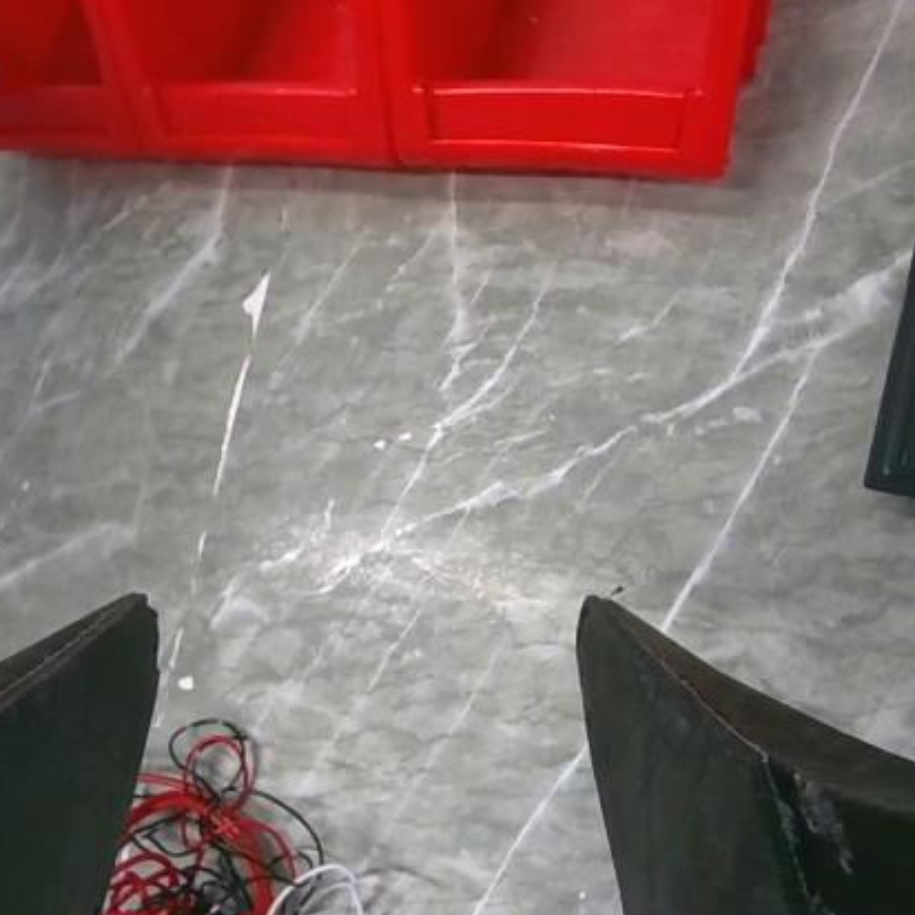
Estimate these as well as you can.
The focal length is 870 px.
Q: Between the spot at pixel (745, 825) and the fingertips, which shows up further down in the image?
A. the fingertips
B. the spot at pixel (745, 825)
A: B
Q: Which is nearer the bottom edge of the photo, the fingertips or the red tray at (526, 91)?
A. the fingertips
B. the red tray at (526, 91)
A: A
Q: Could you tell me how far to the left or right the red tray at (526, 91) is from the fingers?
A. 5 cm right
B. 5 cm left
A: A
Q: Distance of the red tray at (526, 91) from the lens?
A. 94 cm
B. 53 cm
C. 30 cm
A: C
